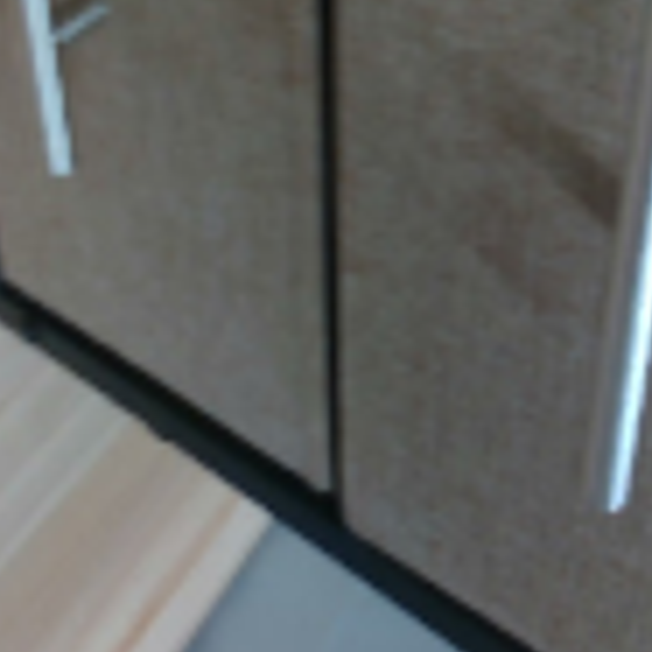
What's the depth of the spot at pixel (x=178, y=38) in this frame? In cm, please.
Answer:
The z-distance from the camera to the spot at pixel (x=178, y=38) is 32.2 cm.
What is the depth value of the spot at pixel (x=129, y=136)? In cm, please.
Answer:
The spot at pixel (x=129, y=136) appears at a camera distance of 35.8 cm.
distance from camera to the silver bar handle at pixel (x=45, y=45)? In cm, please.
Answer:
Measured from the camera, the silver bar handle at pixel (x=45, y=45) is 32.8 cm away.
From where the camera stands, is the spot at pixel (x=3, y=122) or the spot at pixel (x=333, y=473) closer?
Answer:
Of the spot at pixel (x=3, y=122) and the spot at pixel (x=333, y=473), nearest the camera position is the spot at pixel (x=333, y=473).
Which is at a greater distance from the camera, the spot at pixel (x=227, y=73) or the spot at pixel (x=290, y=466)?
Answer:
For the spot at pixel (x=227, y=73) versus the spot at pixel (x=290, y=466), the deeper object is the spot at pixel (x=290, y=466).
What distance separates the spot at pixel (x=52, y=87) from the camera? In cm, please.
Answer:
The range from the camera to the spot at pixel (x=52, y=87) is 33.5 cm.
